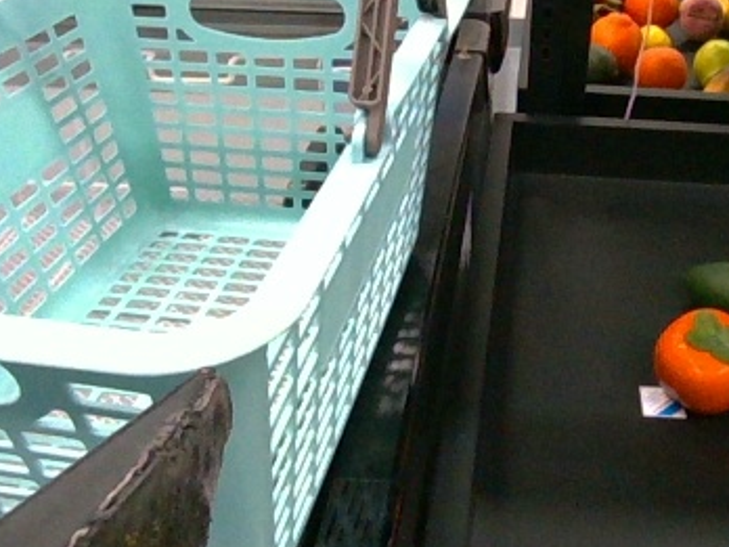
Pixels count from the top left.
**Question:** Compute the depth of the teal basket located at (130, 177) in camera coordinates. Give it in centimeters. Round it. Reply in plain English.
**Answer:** About 62 centimeters.

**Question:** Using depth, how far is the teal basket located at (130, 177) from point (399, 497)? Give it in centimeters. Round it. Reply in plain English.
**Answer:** I get 32 centimeters.

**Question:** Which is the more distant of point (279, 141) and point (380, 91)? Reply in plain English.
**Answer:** Point (279, 141) is deeper.

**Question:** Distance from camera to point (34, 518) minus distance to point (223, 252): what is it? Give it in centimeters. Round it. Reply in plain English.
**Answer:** That's about -52 centimeters.

